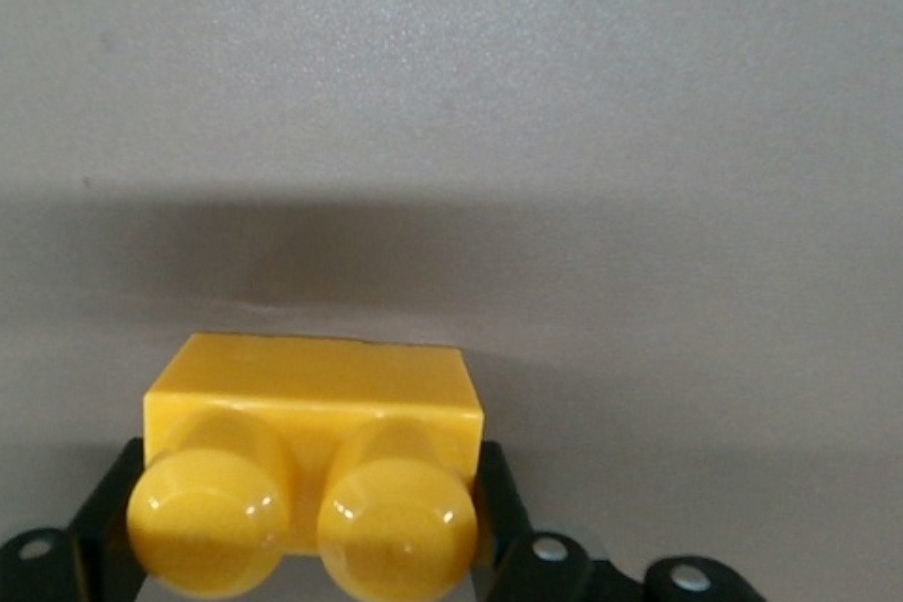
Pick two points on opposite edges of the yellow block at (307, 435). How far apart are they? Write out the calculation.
True span ≈ 4.4 cm
Endpoints: (300, 553), (313, 339)
Apparent span = sqrt((313 - 300)^2 + (553 - 339)^2) = 214 px
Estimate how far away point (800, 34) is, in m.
0.162
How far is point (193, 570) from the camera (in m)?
0.117
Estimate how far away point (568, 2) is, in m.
0.161
